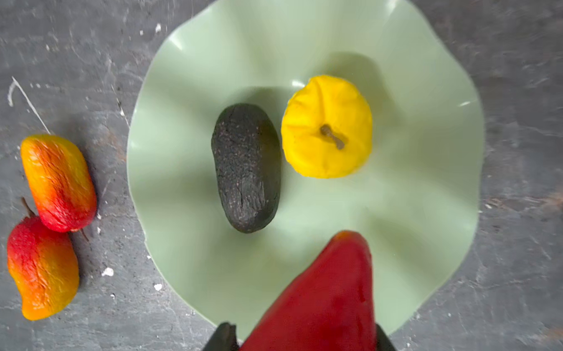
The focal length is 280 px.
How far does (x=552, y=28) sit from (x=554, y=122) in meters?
0.07

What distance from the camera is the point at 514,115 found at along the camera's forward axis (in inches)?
7.88

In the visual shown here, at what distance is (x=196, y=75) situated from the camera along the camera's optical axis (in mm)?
202

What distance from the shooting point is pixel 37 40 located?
0.919 feet

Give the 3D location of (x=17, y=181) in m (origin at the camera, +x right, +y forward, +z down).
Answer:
(-0.254, 0.298, 0.006)

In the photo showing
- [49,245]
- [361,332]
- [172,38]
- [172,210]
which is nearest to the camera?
[361,332]

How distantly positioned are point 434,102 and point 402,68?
0.093 feet

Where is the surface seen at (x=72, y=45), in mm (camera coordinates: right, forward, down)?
(-188, 274, -110)

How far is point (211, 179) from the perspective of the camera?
0.746 ft

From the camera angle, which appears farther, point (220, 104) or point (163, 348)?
point (163, 348)

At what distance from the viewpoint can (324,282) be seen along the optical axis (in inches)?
3.34

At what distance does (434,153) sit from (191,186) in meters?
0.17

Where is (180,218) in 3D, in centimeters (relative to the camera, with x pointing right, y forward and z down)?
(-7.3, 21.2, 2.9)

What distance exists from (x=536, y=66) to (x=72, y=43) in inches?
15.37

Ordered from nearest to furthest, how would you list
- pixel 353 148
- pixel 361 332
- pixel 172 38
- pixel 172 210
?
pixel 361 332 < pixel 353 148 < pixel 172 38 < pixel 172 210

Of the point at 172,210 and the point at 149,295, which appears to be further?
the point at 149,295

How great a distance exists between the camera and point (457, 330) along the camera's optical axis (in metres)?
0.22

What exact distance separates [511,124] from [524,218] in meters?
0.07

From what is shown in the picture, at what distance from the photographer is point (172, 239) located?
208 millimetres

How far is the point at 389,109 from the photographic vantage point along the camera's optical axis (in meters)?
0.20

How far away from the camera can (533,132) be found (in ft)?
0.65

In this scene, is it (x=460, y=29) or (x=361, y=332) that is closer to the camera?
(x=361, y=332)

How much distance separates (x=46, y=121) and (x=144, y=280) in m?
0.17
